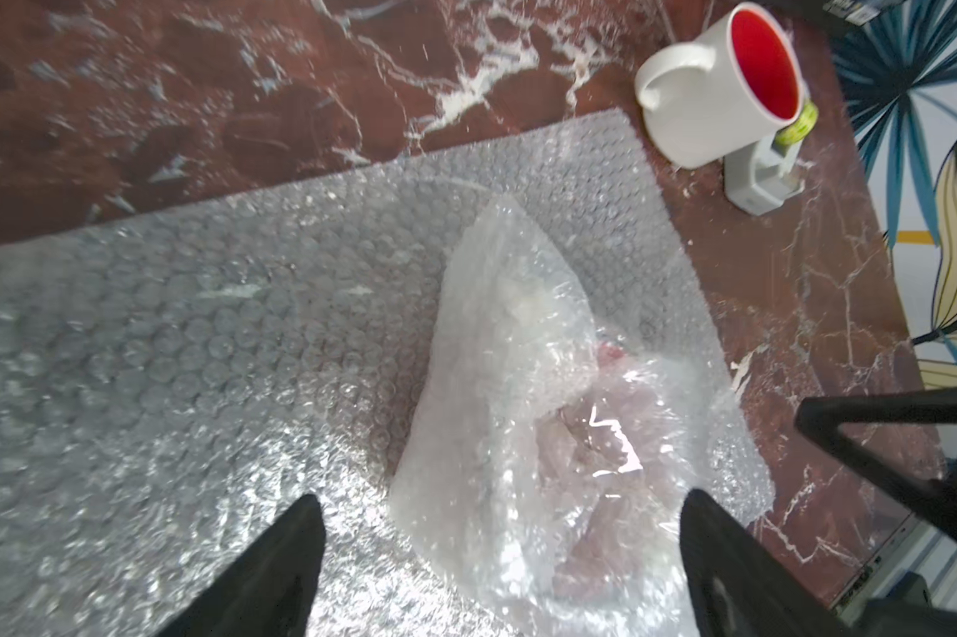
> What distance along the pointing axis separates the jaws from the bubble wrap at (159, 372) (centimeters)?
7.2 centimetres
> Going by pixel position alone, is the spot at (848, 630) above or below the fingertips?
below
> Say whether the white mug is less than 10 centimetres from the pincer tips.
no
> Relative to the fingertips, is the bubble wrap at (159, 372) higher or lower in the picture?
higher
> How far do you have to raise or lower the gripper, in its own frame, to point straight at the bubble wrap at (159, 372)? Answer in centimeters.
2.3 centimetres down
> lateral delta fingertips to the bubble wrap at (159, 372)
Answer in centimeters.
13.8 centimetres left
